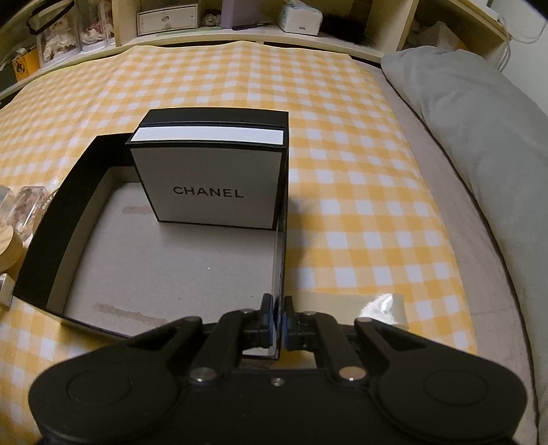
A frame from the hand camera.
Depth of pixel 214,341 from the viewer (mm)? Reply in plain English.
From where the picture was taken, pixel 214,341 is about 71 millimetres away.
Which is more close to camera, pixel 363,37 or pixel 270,210? Reply in plain English.
Between pixel 270,210 and pixel 363,37, the nearer to the camera turns out to be pixel 270,210.
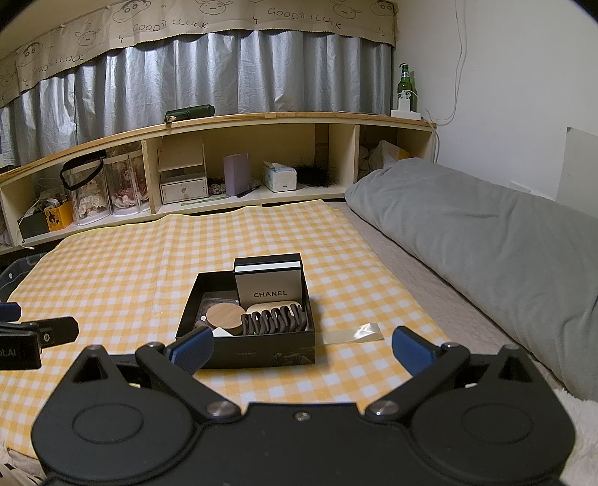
Depth of pixel 509,325 from the viewer (mm)? Reply in plain English.
From where the picture was taken, pixel 509,325 is about 367 millimetres away.
Which is more close to camera, pixel 319,94 or pixel 526,214? Reply in plain English.
Between pixel 526,214 and pixel 319,94, the nearer to the camera turns out to be pixel 526,214.
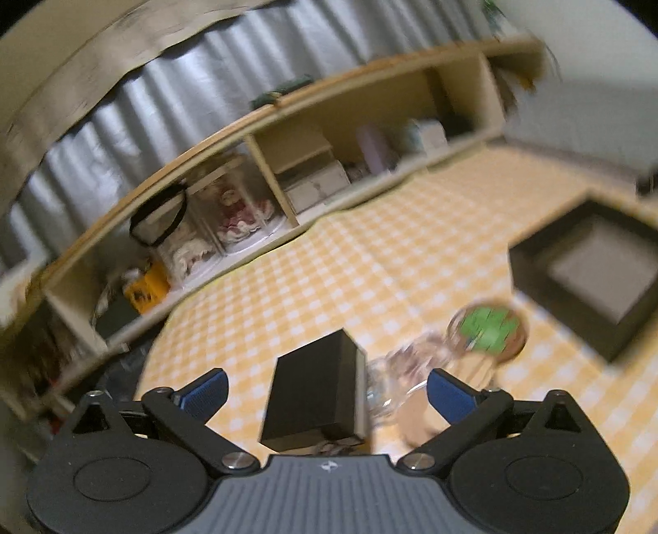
Depth of pixel 123,212 from the viewer (mm)? Reply in plain English.
From where the picture was taken, pixel 123,212 is about 554 millimetres away.
Which is more close to camera, pixel 207,383 or pixel 407,178? Reply in plain English.
Between pixel 407,178 and pixel 207,383, the nearer to the camera turns out to be pixel 207,383.
